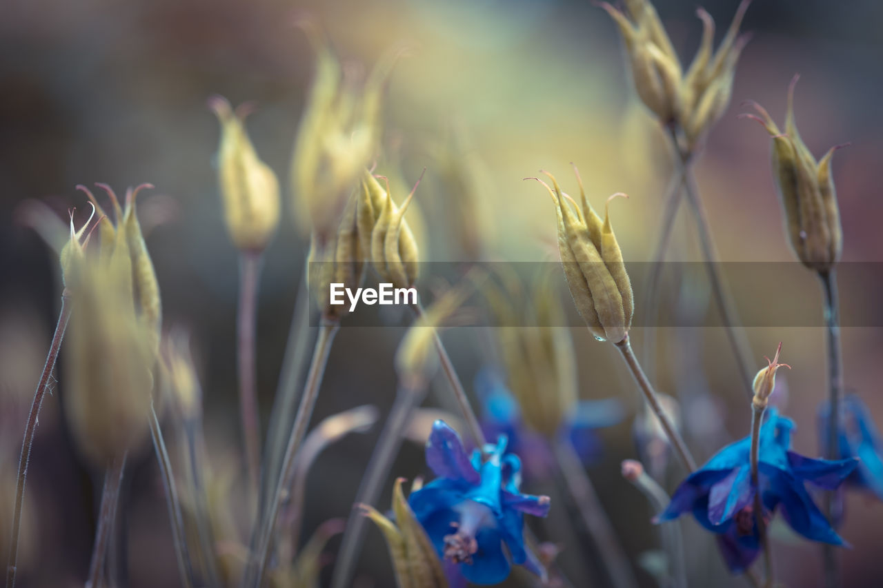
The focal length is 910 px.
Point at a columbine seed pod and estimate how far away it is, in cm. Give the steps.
Location: (334, 138)
Endpoints: (314, 236), (323, 35)
Size in pixels = sqrt((323 - 314)**2 + (236 - 35)**2) = 201 px
Actual size ~ 3.4 cm
Distance = focal length * actual size / size in pixels = 910 * 3.4 / 201 = 15.4 cm
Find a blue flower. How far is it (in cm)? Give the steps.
Location: (775, 484)
Endpoints: (657, 518), (855, 466)
Size in pixels = sqrt((855 - 657)**2 + (518 - 466)**2) = 205 px
Actual size ~ 2.9 cm
Distance = focal length * actual size / size in pixels = 910 * 2.9 / 205 = 12.9 cm
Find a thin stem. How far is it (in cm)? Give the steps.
Location: (712, 265)
Endpoints: (672, 127), (751, 395)
Size in pixels = sqrt((751 - 672)**2 + (395 - 127)**2) = 279 px
Actual size ~ 4.5 cm
Distance = focal length * actual size / size in pixels = 910 * 4.5 / 279 = 14.7 cm
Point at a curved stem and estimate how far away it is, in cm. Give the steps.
Location: (33, 433)
Endpoints: (6, 586), (65, 292)
Size in pixels = sqrt((65 - 6)**2 + (586 - 292)**2) = 300 px
Actual size ~ 3.8 cm
Distance = focal length * actual size / size in pixels = 910 * 3.8 / 300 = 11.5 cm
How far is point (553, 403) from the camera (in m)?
0.16
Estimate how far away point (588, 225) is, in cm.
12.1
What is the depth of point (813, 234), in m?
0.13
